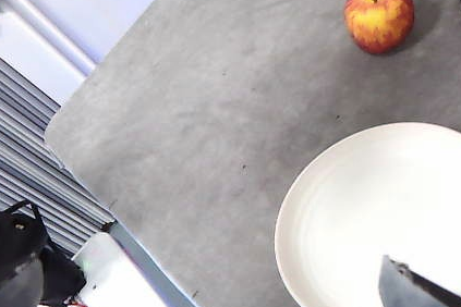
- If the frame stays fixed, which way must the picture move to put the apple near <379, 9> in the centre, left or right?
- left
- Should the camera pan right to bring the plate near <411, 192> to the centre of the shot?
- yes
